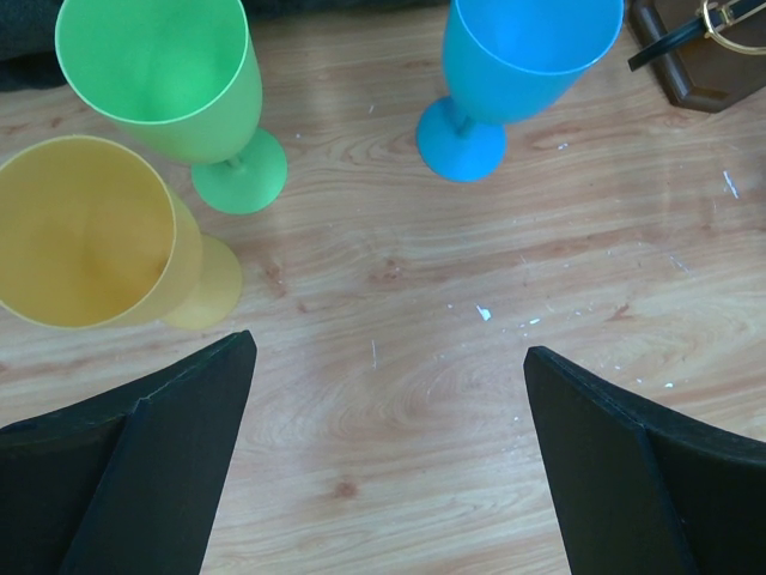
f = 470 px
> Which side of the frame should the arm head for if it wants to avoid the green cup located at (165, 66): right or left?
right
> Moving the center of a region of interest from the green cup located at (165, 66) over to the blue goblet located at (485, 62), is the horizontal move to the left or right?
right
